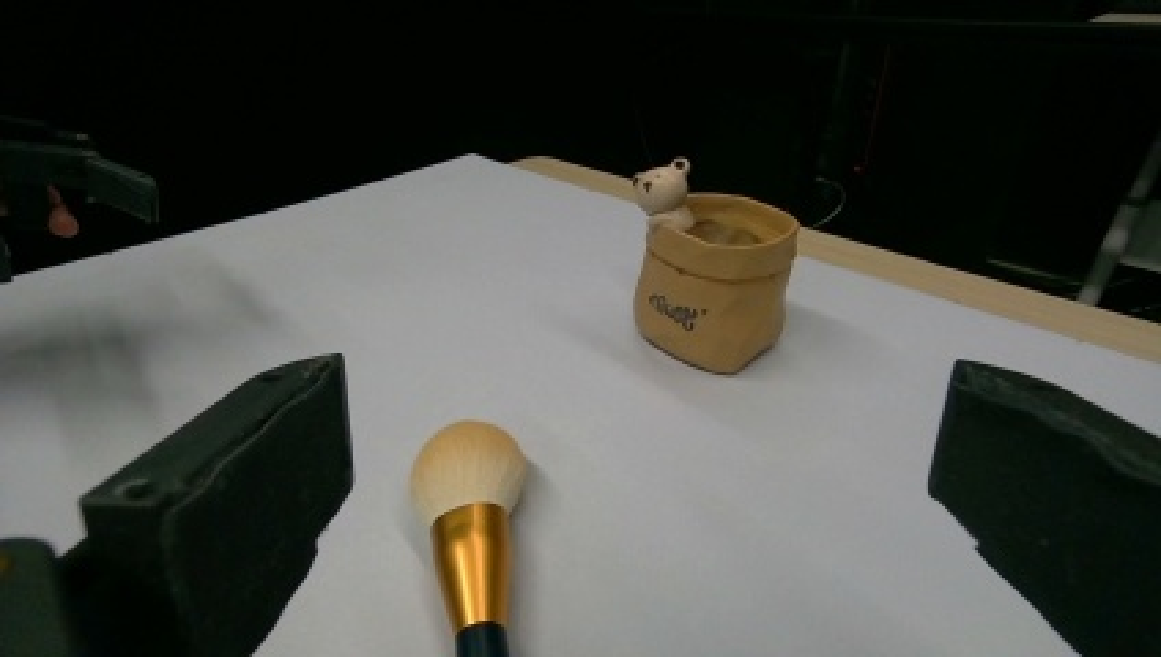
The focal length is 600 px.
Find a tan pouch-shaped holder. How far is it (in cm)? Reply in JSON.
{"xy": [716, 280], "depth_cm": 29.4}
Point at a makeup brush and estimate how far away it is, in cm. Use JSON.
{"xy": [469, 526], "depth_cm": 21.4}
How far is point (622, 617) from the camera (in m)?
0.207
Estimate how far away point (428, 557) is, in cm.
23.2
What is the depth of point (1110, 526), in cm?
6.4
